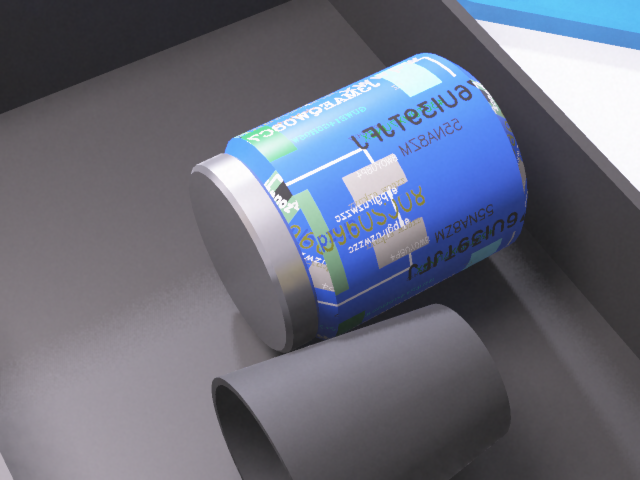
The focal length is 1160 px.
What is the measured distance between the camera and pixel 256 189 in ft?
1.396

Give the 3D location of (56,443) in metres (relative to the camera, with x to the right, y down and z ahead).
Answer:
(-0.104, 0.080, 0.456)

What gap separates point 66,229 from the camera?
0.517 m

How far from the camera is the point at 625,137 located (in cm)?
56.4

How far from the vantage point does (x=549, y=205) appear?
50.0cm

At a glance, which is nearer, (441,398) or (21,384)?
(441,398)

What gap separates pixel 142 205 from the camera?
0.527 metres

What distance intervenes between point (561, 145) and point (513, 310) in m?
0.076

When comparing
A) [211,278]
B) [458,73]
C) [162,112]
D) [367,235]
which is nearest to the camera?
[367,235]

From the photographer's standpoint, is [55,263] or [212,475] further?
[55,263]

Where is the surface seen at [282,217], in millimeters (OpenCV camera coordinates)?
(-14, -8, 423)

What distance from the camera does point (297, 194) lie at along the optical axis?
0.422 meters

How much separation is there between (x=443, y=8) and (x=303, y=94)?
92 mm

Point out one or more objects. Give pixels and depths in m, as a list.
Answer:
- jar (360, 200): 0.427 m

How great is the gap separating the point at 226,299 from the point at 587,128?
0.202 metres

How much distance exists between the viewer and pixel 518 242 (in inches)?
20.52

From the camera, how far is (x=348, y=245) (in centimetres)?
42.5

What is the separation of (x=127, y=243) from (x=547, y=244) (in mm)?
187
